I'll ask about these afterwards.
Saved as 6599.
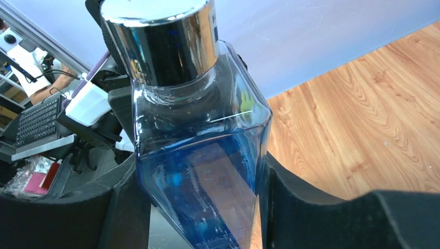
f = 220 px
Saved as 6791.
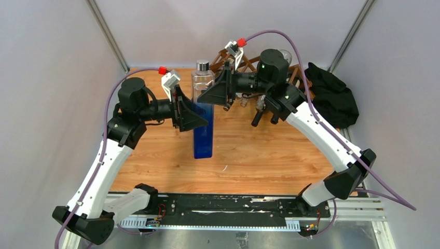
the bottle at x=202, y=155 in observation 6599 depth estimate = 10.1 centimetres
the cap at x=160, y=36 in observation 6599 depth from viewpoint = 8.6 centimetres
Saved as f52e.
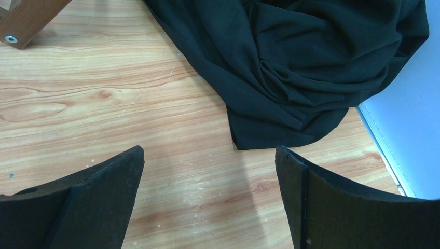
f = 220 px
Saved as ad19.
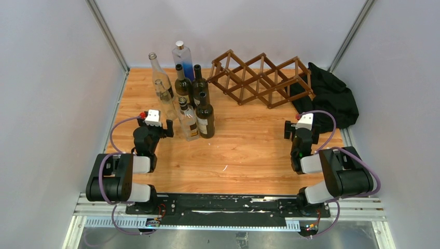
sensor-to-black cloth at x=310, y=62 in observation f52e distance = 20.5 centimetres
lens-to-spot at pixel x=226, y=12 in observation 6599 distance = 59.6 centimetres
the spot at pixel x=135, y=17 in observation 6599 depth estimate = 8.4 centimetres
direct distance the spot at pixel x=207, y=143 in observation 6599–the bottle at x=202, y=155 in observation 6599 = 0.6 centimetres
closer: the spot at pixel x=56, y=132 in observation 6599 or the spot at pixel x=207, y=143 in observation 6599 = The spot at pixel x=207, y=143 in observation 6599
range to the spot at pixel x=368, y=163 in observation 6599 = 48.6 centimetres
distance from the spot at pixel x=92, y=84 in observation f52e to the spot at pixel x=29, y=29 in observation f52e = 6.1 centimetres
